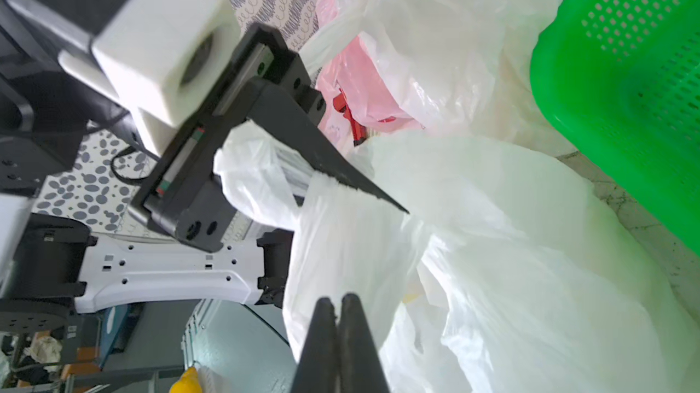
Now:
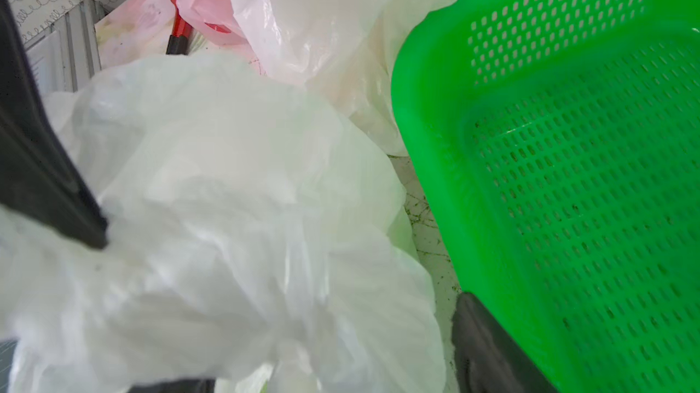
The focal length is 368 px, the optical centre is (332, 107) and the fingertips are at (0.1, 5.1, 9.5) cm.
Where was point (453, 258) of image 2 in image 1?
[668, 224]
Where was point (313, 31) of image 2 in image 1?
[458, 92]
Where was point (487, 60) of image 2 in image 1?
[617, 39]
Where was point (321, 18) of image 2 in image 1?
[460, 81]
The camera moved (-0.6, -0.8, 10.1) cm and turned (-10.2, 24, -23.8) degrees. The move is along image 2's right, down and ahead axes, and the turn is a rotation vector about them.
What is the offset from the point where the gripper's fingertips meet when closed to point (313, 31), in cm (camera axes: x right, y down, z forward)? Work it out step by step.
In image 1: (458, 92)
Lens distortion: small, but non-square pixels can throw off triangulation
Depth by eye: about 22.2 cm
Right of the camera: about -1.1 cm
Down from the camera: about -4.3 cm
From the fingertips = (right, down, depth) - fingertips = (-1.1, -4.3, 22.2) - (0.1, 5.1, 9.5) = (-1.2, -9.4, 12.7) cm
Between the fingers? no
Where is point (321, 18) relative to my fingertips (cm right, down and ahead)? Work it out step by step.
In image 1: (460, 81)
Lens distortion: small, but non-square pixels can throw off triangulation
Depth by eye: about 21.7 cm
Right of the camera: about -0.6 cm
Down from the camera: about -4.9 cm
From the fingertips = (right, down, depth) - fingertips = (-0.6, -4.9, 21.7) - (0.1, 5.1, 9.5) = (-0.7, -10.0, 12.2) cm
Between the fingers? no
